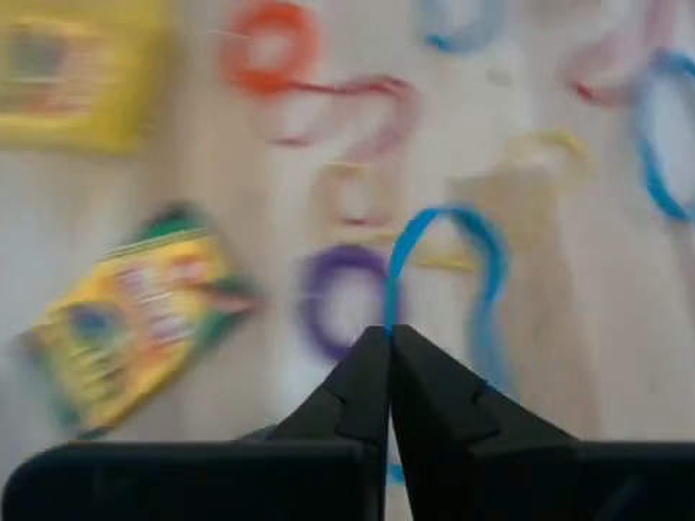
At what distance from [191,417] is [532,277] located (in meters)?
0.172

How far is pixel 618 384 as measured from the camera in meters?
0.191

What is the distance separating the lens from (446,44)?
0.240 meters

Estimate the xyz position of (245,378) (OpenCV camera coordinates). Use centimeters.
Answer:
(-4.9, 5.6, 22.3)

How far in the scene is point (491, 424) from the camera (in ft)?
0.202

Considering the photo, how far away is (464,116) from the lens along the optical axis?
230 millimetres

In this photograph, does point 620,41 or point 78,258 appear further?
point 78,258

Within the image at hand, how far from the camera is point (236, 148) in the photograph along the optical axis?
9.90 inches

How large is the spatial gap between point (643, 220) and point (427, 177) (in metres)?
0.096

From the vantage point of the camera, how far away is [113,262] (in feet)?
0.783

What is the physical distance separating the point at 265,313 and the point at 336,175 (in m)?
0.077

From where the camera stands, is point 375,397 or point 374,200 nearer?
point 375,397

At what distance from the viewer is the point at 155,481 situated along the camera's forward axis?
3.5cm

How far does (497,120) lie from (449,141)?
2.5 centimetres

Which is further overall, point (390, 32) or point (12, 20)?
point (12, 20)

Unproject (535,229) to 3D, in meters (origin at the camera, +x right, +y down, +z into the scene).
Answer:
(0.085, -0.014, 0.211)

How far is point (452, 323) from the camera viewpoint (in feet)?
0.687

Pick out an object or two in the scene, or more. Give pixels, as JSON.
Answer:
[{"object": "blue band", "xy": [464, 275]}]
